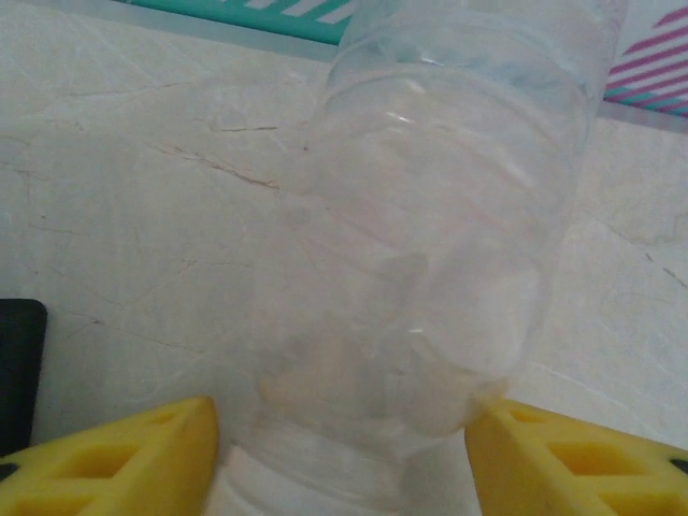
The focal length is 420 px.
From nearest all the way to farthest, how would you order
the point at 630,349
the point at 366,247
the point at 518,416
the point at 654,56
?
1. the point at 518,416
2. the point at 366,247
3. the point at 630,349
4. the point at 654,56

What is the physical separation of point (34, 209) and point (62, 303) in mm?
25

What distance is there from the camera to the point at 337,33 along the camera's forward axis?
0.148 meters

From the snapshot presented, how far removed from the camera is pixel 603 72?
0.494 feet

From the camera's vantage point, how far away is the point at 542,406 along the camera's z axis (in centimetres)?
11.3

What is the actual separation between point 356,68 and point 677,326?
0.127 metres

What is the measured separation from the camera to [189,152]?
0.114 metres

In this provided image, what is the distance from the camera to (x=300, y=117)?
0.124 metres

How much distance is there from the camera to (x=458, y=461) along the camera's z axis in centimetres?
10.5

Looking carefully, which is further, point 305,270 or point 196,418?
point 305,270

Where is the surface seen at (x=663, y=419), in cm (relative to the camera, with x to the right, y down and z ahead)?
(9.3, 4.6, 12.0)

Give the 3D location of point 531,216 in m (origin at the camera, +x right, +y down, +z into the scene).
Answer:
(0.056, -0.012, 0.122)

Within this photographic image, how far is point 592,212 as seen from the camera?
135 millimetres

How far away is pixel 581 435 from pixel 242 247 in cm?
8.3

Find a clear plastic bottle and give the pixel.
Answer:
(430, 246)

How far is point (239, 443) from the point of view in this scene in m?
0.096

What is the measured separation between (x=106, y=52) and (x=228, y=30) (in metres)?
0.036

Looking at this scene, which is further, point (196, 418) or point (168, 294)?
point (168, 294)
